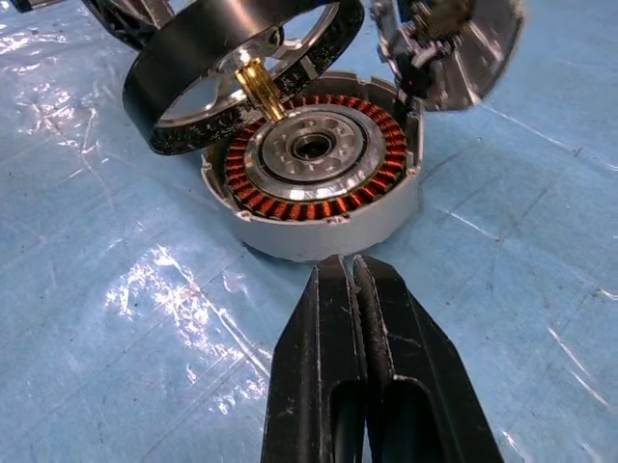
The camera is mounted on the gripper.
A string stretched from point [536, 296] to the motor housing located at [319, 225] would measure 85 mm.
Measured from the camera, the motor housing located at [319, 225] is 133 mm away.
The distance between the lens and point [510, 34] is 96 mm.
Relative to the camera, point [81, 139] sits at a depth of 226 mm.
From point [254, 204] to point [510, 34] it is 96 mm.
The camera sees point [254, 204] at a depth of 146 mm.
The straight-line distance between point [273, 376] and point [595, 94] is 235 mm.
